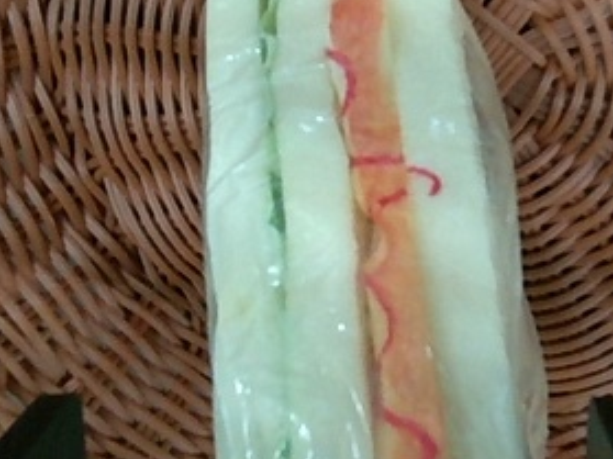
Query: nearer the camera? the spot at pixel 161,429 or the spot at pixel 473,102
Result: spot at pixel 473,102
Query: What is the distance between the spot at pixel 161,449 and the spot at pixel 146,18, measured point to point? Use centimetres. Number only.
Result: 11.4
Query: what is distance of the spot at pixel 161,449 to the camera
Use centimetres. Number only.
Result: 24.2
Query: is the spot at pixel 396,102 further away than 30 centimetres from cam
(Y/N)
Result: N
